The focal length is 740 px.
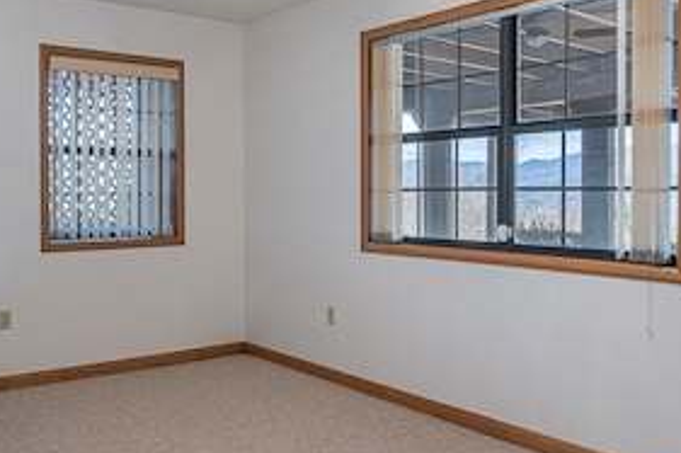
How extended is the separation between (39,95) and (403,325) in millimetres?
2674

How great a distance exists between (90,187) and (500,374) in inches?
114

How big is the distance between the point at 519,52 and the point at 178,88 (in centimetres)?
250

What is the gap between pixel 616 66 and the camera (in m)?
3.28

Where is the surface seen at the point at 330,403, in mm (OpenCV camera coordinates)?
(-64, 1023, 4270)

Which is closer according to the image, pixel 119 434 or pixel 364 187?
pixel 119 434

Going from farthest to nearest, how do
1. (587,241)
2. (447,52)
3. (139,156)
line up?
(139,156) > (447,52) > (587,241)

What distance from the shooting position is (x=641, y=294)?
10.3ft

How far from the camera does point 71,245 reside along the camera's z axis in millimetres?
4727

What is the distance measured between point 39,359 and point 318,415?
190 cm

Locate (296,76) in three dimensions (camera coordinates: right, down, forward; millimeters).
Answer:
(-305, -1025, 4985)

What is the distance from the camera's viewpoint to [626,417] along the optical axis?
10.5 ft

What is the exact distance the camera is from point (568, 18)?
350 centimetres

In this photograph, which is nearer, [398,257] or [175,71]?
[398,257]

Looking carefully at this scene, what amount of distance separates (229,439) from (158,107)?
2.52 metres

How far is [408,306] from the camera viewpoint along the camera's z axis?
4.22 m

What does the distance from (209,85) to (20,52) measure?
52.3 inches

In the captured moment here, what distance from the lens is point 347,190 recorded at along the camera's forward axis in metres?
4.60

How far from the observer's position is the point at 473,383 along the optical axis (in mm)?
3844

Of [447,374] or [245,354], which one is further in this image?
[245,354]

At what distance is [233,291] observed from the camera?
550cm

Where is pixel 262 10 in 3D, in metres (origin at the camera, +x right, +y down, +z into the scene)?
(-0.54, -1.50, 5.06)

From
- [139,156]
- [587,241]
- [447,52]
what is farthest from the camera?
[139,156]
